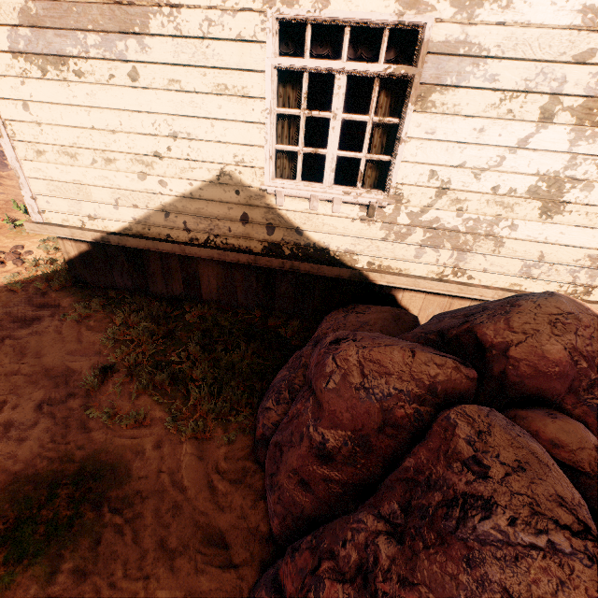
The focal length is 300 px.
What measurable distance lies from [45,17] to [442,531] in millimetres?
5050

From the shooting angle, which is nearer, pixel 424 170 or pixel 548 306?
pixel 548 306

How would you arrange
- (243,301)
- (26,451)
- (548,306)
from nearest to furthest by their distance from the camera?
(548,306) → (26,451) → (243,301)

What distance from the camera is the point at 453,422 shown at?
4.58 feet

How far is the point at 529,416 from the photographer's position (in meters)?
1.51

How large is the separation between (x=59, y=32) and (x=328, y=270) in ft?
12.0

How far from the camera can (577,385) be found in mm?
1626

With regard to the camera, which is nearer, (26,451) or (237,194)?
(26,451)

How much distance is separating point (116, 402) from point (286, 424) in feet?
6.40

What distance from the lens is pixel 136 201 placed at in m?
3.79

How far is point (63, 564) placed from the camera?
200 cm

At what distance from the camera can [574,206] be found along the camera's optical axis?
3.00 m

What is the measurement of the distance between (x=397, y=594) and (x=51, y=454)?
2.92 m

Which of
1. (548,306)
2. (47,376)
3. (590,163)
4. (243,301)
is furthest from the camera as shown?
(243,301)

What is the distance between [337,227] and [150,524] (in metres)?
3.24

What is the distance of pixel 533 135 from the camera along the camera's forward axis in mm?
2750

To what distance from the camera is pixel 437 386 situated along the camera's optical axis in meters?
1.60

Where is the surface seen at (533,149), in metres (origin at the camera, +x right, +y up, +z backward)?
(2.19, 1.40, -2.80)

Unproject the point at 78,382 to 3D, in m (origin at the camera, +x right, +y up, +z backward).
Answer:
(-2.39, -0.90, -3.23)

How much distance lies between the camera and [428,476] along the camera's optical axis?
52.6 inches

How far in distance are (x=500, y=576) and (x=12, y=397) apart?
4.08 meters

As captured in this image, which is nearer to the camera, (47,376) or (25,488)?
(25,488)

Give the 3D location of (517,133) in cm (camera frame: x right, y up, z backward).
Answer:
(202, 153, -277)
